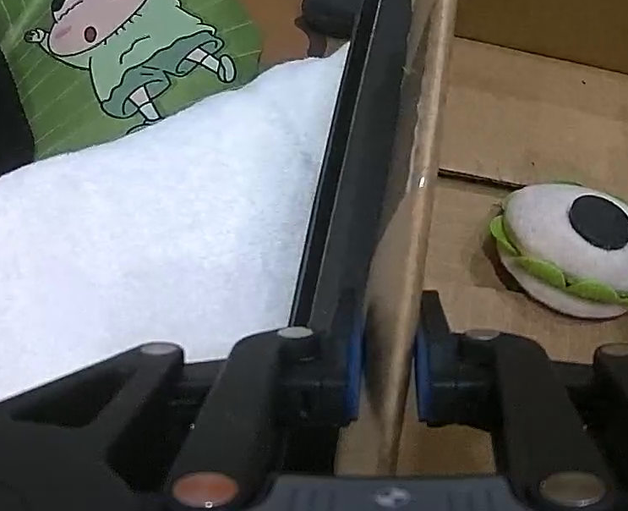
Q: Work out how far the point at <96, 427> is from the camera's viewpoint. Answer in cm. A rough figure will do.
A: 8 cm
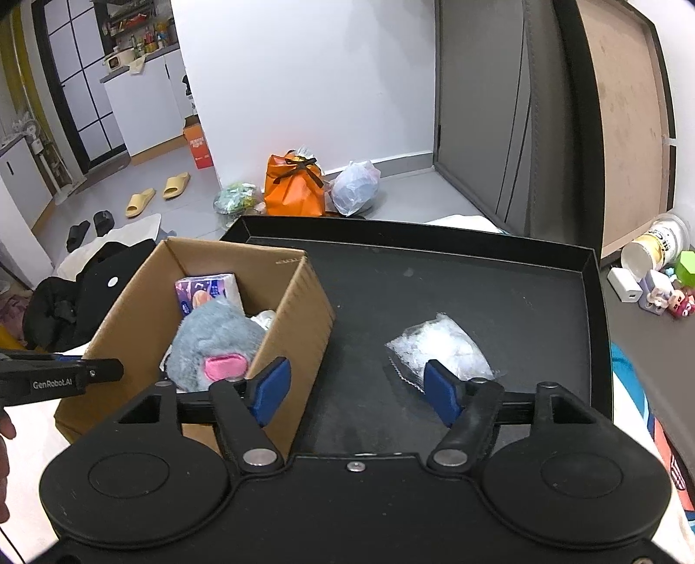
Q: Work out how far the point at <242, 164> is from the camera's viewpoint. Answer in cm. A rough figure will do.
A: 110 cm
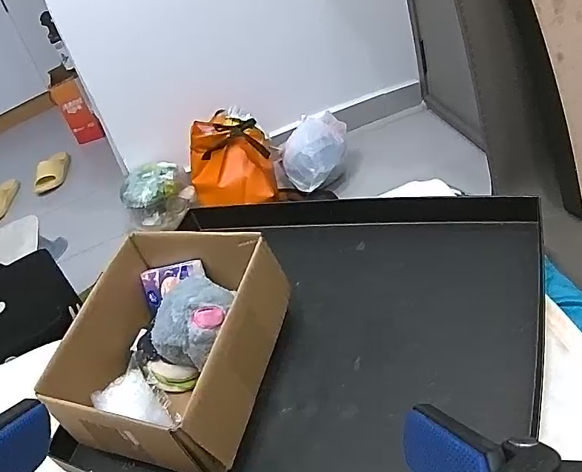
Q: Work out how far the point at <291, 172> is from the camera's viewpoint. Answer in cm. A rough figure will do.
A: 136 cm
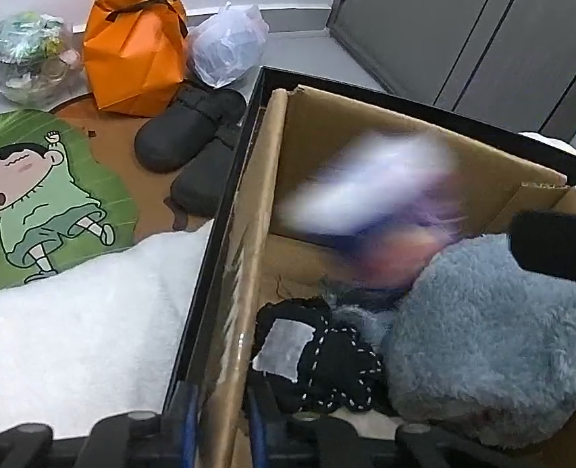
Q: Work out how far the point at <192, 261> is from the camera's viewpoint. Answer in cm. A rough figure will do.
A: 26 cm
